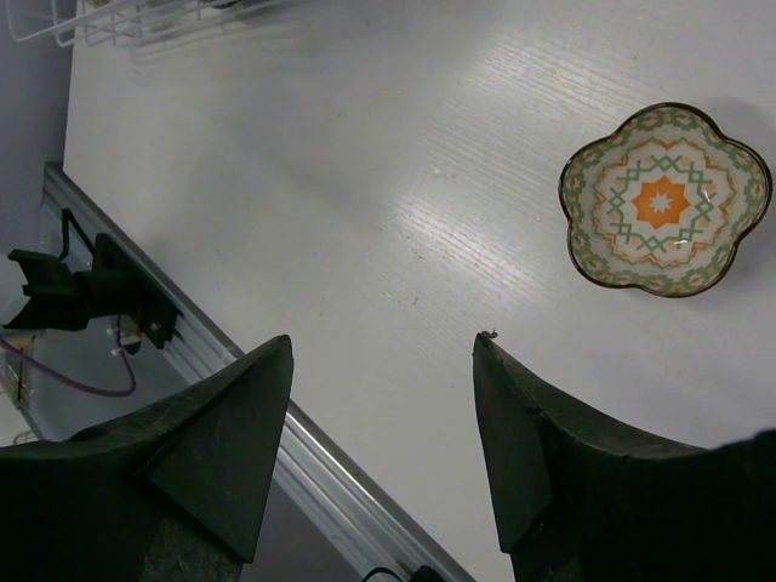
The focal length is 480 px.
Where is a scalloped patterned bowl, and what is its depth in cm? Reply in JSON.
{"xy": [661, 197], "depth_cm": 27.6}
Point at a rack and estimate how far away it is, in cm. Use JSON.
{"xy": [125, 23], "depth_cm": 57.0}
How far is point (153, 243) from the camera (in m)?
0.613
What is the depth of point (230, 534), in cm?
9.6
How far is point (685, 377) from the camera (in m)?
0.287
